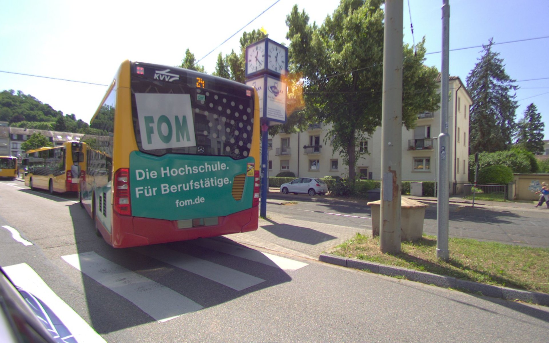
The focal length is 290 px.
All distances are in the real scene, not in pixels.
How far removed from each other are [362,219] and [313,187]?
10866mm

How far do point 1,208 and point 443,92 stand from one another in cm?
1461

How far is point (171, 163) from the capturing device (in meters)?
4.34

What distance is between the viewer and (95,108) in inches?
262

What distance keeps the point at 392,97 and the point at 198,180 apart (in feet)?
11.6

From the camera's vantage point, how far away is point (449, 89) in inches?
174

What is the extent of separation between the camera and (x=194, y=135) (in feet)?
15.0

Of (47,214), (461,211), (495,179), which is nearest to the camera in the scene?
(47,214)

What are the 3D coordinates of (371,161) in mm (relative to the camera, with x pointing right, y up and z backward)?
(10942, 967, -30788)

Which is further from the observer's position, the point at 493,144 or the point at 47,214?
the point at 493,144

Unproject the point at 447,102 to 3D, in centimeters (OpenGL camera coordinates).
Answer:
(278, 104, -447)

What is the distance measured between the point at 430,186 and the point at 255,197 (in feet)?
72.3

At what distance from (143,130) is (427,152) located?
91.8 feet

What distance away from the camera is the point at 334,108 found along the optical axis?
1899cm

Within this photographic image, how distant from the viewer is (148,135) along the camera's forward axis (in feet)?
13.7

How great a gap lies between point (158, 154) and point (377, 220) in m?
8.31

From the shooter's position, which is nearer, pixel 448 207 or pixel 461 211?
pixel 448 207

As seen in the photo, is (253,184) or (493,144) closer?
(253,184)

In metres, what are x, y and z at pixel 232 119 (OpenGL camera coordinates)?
(-0.66, 0.87, -5.02)

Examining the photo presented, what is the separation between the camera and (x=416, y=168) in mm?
27517

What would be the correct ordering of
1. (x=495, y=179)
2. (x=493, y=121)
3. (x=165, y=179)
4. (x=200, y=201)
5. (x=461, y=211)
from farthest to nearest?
1. (x=493, y=121)
2. (x=495, y=179)
3. (x=461, y=211)
4. (x=200, y=201)
5. (x=165, y=179)

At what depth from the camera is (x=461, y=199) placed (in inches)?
841

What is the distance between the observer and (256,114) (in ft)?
17.5
